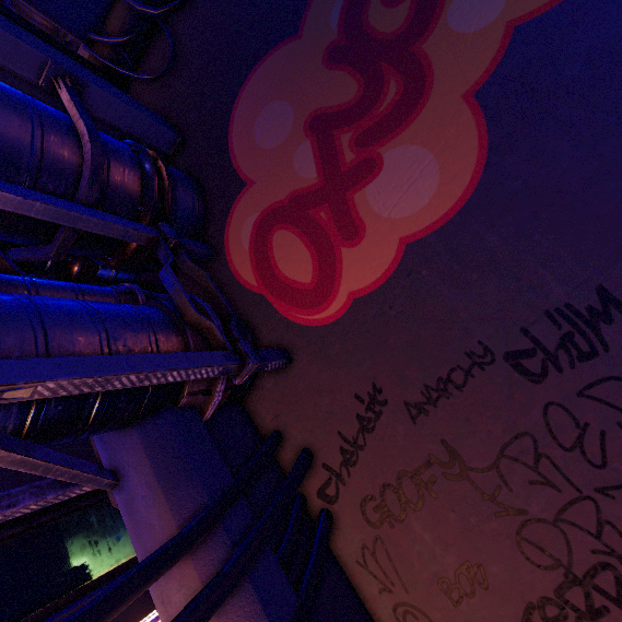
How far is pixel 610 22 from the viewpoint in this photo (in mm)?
3197

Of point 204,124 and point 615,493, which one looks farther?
point 204,124

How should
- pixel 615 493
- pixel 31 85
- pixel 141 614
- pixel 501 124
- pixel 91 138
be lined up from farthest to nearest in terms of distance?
1. pixel 141 614
2. pixel 31 85
3. pixel 91 138
4. pixel 501 124
5. pixel 615 493

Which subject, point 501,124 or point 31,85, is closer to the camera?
point 501,124

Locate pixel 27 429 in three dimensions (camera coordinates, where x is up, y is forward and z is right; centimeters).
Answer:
(-91, 272, -218)

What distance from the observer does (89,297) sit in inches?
175

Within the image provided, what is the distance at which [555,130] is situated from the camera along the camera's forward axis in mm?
3356

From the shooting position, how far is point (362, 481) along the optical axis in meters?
4.09

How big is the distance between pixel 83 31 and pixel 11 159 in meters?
5.63

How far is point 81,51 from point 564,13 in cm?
1386

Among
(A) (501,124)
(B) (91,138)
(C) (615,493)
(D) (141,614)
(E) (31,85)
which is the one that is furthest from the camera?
(D) (141,614)

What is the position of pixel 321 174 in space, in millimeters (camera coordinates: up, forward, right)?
(1831, 4662, 150)

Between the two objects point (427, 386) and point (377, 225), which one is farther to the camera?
point (377, 225)

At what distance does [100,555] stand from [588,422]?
7305mm

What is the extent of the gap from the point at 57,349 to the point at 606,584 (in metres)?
4.95

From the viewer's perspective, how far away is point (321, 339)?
449cm

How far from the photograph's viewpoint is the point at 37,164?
3.74m

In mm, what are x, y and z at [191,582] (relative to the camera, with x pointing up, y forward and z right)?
(-2345, 3060, -1029)

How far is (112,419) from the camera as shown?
10.9 feet

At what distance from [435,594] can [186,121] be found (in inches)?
299

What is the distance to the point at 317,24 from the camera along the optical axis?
4.87 m

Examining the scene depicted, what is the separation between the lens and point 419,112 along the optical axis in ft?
13.3

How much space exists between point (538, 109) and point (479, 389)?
9.36 ft
